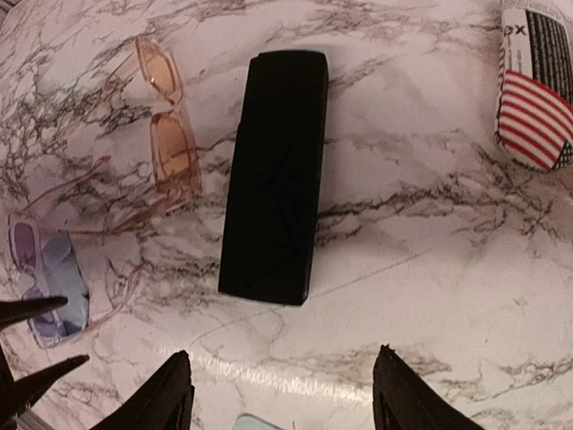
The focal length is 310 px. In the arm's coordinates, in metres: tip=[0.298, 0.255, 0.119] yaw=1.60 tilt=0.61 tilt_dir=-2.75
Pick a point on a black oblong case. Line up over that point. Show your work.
Black oblong case: at (277, 159)
Spot straight below the gripper: (319, 307)
Gap right in the picture ≈ -0.020 m
Gap up in the picture ≈ 0.095 m
Picture right, in the arm's axes = (cos(yaw), sin(yaw)) = (cos(1.60), sin(1.60)) = (-0.029, 1.000)
Picture up, in the arm's axes = (-sin(yaw), cos(yaw)) = (-1.000, -0.029)
Move = gap right · picture right + gap up · picture up = -0.020 · (-0.029, 1.000) + 0.095 · (-1.000, -0.029) = (-0.094, -0.023) m
New position = tip + move = (0.298, 0.255) + (-0.094, -0.023) = (0.204, 0.232) m
Distance to move = √((-0.094)² + (-0.023)²) = 0.097 m
Lined up already (within 0.02 m)? 0.097 ≥ 0.02, so no
